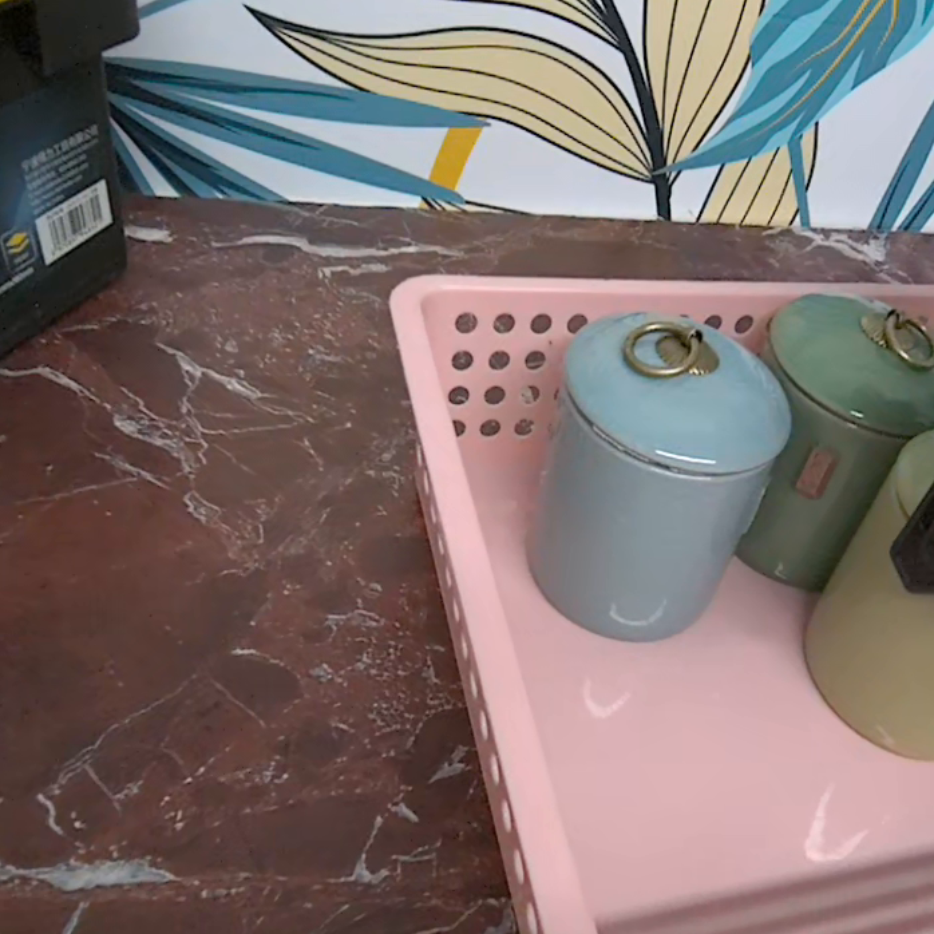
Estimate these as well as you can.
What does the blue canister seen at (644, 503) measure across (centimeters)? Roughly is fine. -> 7
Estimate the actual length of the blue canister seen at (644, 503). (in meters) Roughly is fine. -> 0.11
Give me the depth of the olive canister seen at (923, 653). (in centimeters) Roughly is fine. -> 30
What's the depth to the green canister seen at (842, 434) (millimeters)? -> 324
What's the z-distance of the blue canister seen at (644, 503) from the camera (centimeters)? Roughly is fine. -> 29
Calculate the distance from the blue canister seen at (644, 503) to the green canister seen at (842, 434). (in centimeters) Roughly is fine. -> 8
